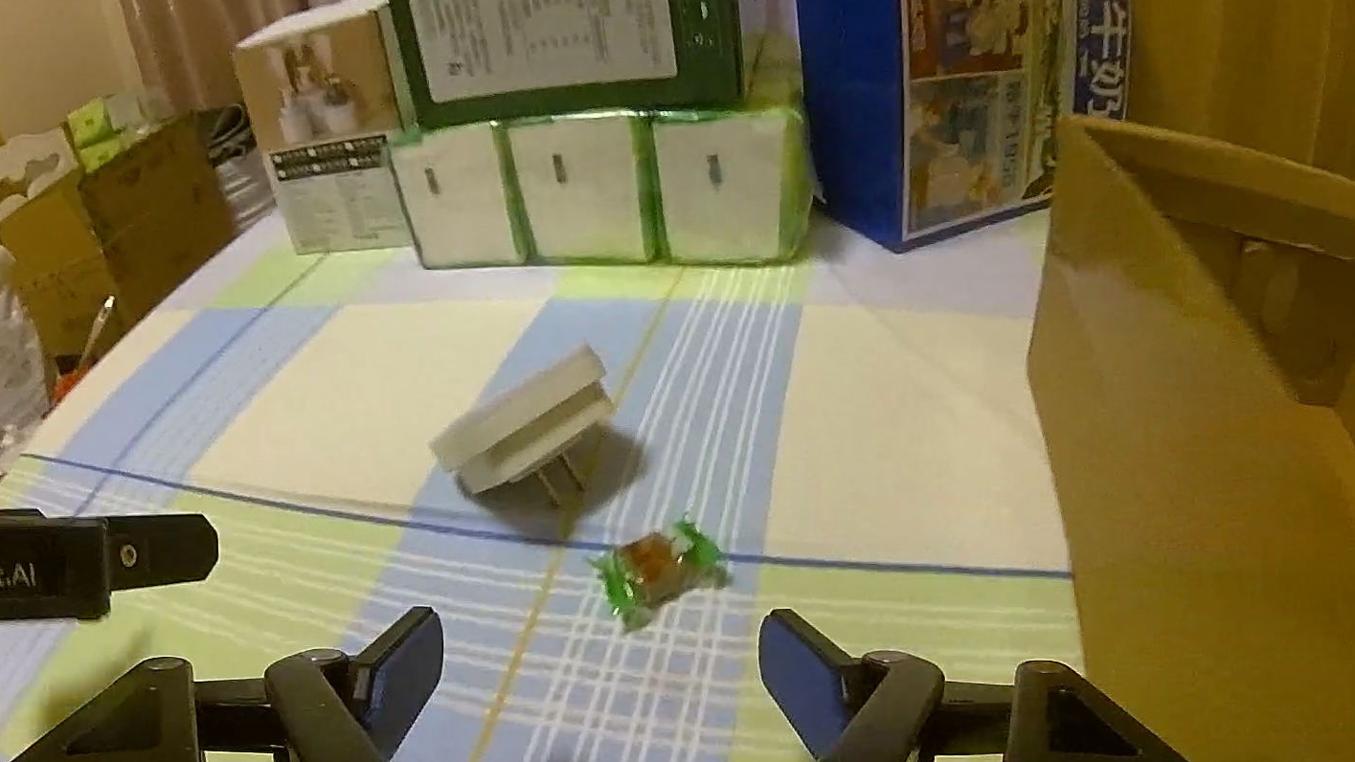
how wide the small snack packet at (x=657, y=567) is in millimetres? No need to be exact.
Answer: 23 mm
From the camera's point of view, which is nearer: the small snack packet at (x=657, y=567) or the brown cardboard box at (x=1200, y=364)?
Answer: the brown cardboard box
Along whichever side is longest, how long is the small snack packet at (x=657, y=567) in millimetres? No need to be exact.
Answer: 41 mm
